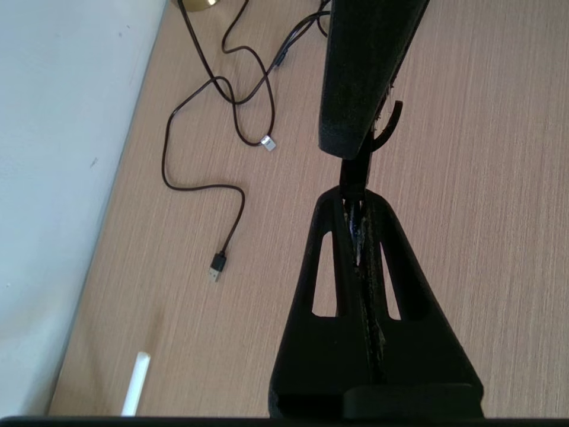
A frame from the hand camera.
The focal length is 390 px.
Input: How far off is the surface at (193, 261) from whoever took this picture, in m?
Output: ~0.450 metres
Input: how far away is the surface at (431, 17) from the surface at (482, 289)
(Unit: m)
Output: ~0.280 metres
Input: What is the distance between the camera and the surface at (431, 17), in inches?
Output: ~15.4 inches
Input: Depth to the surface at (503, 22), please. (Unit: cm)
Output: ~36.3 centimetres
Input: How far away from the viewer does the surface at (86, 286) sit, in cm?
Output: ~51.1 centimetres
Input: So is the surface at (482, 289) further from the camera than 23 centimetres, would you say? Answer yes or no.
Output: Yes
